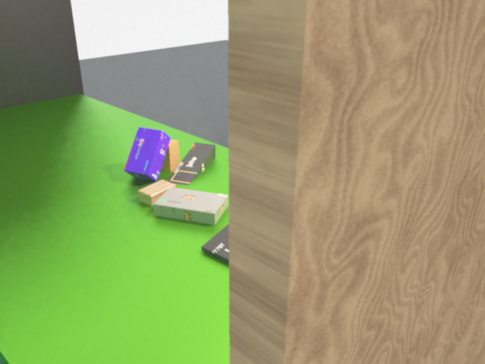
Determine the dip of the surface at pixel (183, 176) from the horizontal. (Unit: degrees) ~12°
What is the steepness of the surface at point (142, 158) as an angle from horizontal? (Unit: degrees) ~48°
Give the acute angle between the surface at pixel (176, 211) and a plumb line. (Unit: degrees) ~0°
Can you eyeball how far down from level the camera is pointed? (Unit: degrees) ~25°
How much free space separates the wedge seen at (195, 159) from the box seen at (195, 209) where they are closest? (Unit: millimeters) ~53 millimetres
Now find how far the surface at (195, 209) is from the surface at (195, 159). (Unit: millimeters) ~211 millimetres
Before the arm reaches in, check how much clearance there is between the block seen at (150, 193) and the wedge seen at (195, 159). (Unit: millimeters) ~29 millimetres
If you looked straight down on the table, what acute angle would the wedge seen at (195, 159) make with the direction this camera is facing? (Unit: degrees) ~18°
